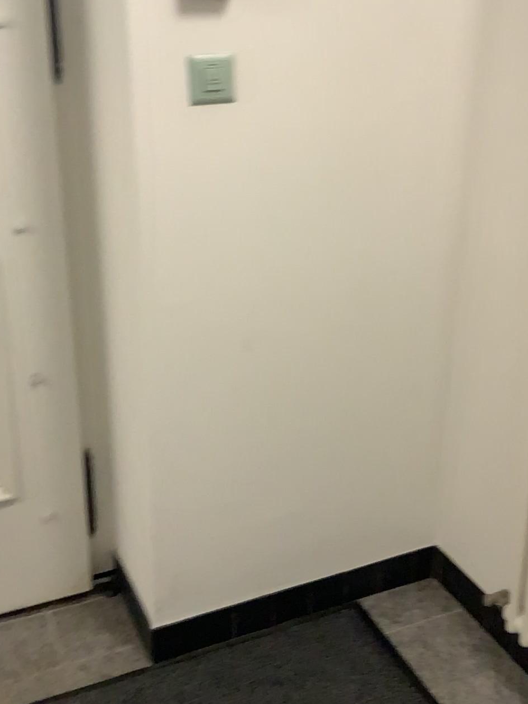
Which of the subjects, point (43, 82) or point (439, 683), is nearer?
point (43, 82)

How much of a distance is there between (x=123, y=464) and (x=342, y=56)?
39.9 inches

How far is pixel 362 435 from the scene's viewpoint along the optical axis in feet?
6.96

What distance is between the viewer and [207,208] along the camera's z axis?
175 cm

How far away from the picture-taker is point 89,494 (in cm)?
227

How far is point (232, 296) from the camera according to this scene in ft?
6.04

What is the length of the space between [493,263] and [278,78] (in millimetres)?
617

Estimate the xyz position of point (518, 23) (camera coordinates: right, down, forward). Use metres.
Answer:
(0.50, -0.65, 1.72)

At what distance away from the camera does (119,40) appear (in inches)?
65.0

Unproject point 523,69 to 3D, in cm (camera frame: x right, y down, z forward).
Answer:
(51, -56, 173)

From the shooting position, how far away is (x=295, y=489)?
210 centimetres

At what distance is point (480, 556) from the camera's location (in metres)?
2.13

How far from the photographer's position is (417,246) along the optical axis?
1984 mm

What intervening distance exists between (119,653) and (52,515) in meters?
0.36

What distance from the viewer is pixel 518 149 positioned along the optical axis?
1.78 metres

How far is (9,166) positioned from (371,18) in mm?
789

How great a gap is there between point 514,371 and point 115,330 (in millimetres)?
874

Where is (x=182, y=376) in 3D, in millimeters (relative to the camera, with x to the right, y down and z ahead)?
(-167, 49, 1862)

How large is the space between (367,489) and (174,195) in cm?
90
